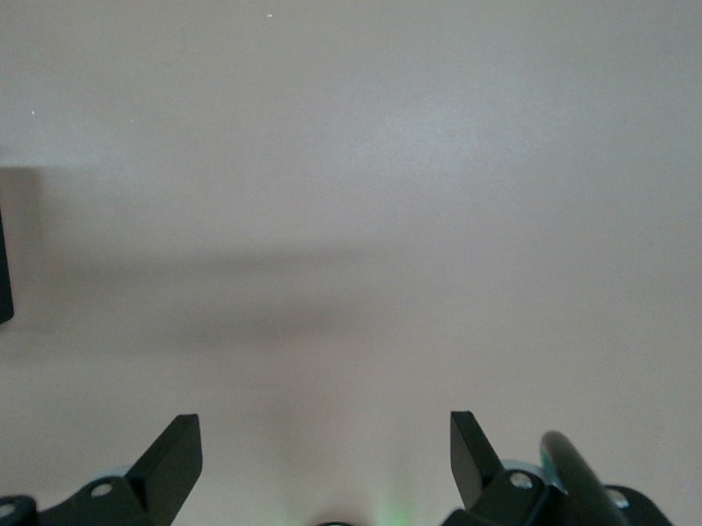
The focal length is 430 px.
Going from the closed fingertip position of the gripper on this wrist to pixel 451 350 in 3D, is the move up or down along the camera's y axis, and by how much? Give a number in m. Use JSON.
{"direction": "down", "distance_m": 0.070}

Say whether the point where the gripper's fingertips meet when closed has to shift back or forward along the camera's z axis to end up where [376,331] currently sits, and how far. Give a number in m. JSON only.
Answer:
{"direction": "forward", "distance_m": 0.477}

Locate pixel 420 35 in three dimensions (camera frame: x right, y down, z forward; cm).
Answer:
(8.9, -30.7, 56.5)

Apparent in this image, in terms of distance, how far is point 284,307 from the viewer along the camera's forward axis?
2.093ft

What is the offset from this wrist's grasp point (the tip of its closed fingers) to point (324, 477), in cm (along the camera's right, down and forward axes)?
(-3.7, 28.6, 52.2)

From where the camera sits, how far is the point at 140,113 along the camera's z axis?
59.3cm

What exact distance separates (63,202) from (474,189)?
1.964 feet

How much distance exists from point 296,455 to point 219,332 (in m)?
0.234

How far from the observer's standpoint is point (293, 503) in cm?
69.6

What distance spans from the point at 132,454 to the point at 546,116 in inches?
32.17

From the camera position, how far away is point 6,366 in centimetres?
66.7

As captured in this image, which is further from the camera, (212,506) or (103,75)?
(212,506)

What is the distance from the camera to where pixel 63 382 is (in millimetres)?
669

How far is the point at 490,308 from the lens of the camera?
2.067ft

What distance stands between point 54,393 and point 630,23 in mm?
1000

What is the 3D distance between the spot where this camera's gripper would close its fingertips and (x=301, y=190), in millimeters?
478

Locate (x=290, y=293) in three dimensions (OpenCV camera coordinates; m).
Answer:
(-0.095, 0.042, 0.634)

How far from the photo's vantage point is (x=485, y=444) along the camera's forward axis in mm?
124

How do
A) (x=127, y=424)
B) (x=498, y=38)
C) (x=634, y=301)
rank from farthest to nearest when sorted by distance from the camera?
(x=127, y=424), (x=634, y=301), (x=498, y=38)

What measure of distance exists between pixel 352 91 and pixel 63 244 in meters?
0.484

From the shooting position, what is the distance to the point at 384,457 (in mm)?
678

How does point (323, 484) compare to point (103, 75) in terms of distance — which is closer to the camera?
point (103, 75)

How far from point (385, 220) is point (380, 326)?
15.8 cm

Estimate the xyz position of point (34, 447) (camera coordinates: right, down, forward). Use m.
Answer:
(-0.524, 0.300, 0.690)

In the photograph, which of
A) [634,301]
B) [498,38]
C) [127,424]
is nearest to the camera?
[498,38]

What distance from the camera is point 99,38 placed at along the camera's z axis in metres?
0.576

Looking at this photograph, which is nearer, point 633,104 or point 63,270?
point 633,104
